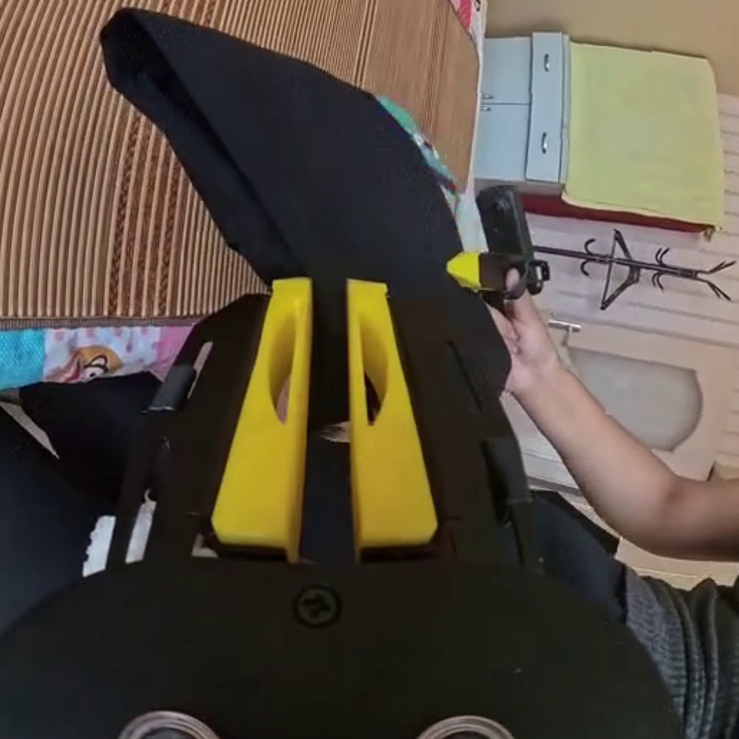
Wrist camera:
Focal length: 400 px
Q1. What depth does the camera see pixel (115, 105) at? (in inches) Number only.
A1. 9

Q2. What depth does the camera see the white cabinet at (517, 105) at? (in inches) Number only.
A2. 65

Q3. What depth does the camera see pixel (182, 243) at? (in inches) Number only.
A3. 13

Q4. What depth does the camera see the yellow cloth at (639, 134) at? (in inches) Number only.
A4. 60

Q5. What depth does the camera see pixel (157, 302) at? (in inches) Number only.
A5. 13

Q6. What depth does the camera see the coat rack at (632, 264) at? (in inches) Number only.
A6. 73

